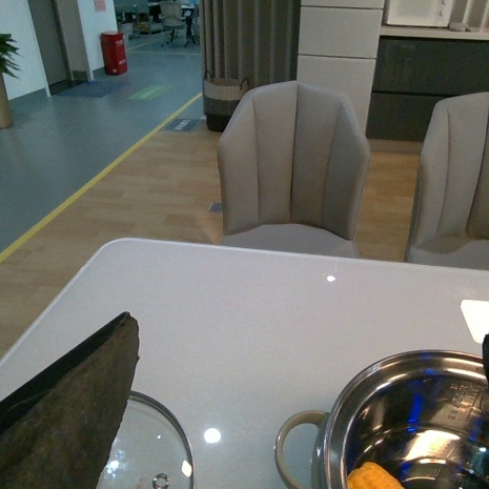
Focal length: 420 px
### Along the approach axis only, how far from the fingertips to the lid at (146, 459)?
Still 7.6in.

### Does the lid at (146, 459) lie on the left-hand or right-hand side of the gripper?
Left, as far as I can tell.

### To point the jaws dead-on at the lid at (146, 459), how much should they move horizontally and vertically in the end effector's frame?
You'd move 5.6in left and 14.0in down.

